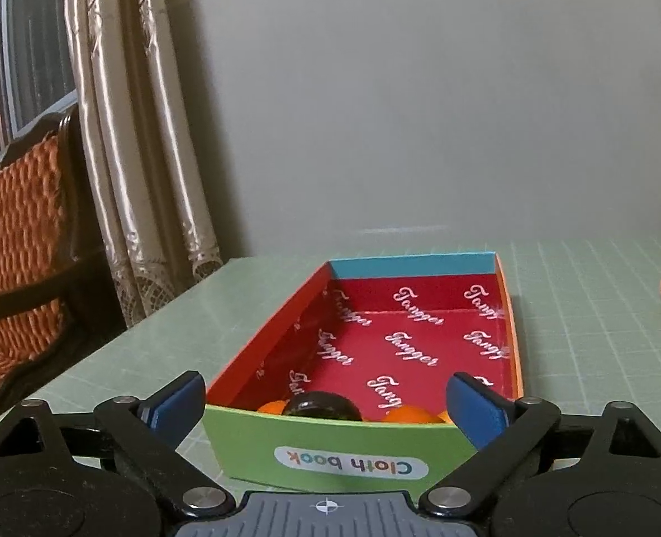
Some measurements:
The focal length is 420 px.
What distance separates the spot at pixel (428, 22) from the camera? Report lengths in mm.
approx. 554mm
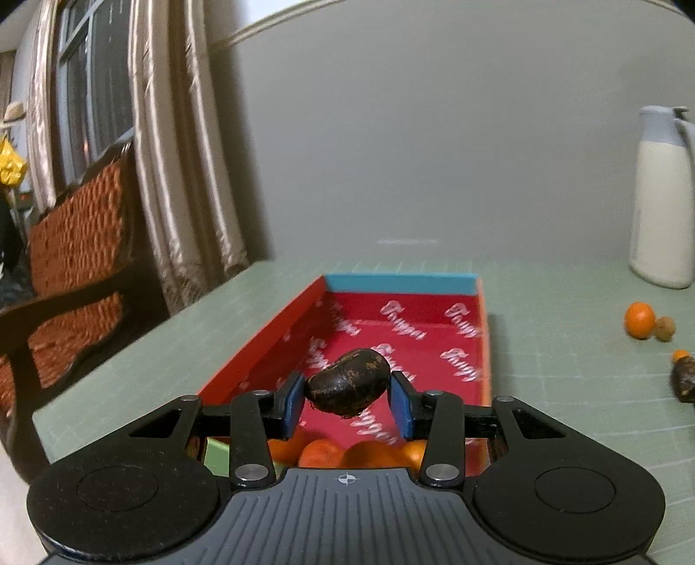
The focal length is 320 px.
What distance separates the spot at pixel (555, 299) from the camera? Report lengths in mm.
approx. 353mm
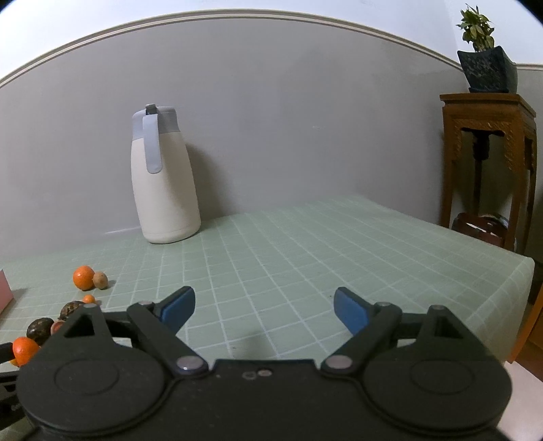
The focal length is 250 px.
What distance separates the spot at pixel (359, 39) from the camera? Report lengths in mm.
approx. 593mm
